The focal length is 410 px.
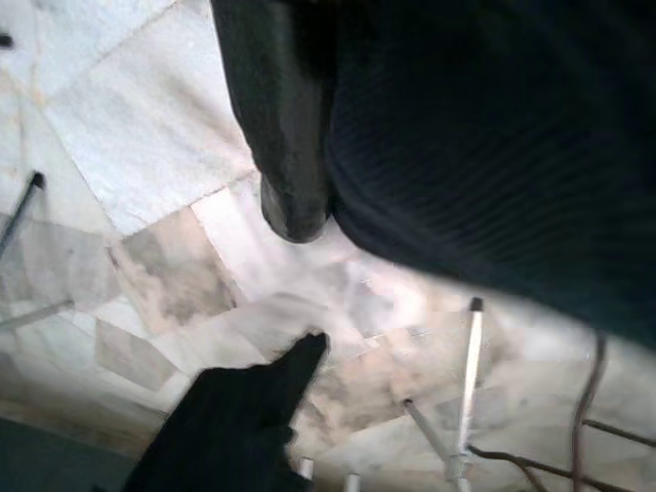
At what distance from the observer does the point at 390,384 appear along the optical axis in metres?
1.16

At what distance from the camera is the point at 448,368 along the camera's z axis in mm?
1095

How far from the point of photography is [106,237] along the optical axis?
961 mm

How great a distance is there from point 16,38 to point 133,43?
0.22m

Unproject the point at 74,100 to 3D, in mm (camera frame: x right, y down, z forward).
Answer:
(-487, -294, 780)

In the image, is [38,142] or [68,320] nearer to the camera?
[38,142]

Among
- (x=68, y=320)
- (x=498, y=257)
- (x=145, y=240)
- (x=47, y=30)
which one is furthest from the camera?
(x=68, y=320)

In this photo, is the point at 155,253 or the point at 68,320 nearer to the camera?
the point at 155,253

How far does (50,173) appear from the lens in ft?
2.89

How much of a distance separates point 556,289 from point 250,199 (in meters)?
0.82

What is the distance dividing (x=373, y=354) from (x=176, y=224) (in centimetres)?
59.7

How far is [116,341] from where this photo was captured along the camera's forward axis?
120.0cm

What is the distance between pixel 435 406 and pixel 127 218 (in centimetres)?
97.7

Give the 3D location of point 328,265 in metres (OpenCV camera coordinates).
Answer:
(0.003, 0.029, 0.929)

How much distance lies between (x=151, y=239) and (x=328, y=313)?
45.7 centimetres

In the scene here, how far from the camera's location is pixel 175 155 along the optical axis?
81.6 cm

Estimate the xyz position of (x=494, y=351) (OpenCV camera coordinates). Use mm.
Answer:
(423, 247, 1027)

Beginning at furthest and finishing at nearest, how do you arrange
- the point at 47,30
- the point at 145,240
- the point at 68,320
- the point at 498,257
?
the point at 68,320 → the point at 145,240 → the point at 47,30 → the point at 498,257

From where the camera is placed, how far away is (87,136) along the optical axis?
81.9cm

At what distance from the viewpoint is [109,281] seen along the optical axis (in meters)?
1.05

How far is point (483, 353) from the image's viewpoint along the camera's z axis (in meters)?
1.04

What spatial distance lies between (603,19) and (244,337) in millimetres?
1126
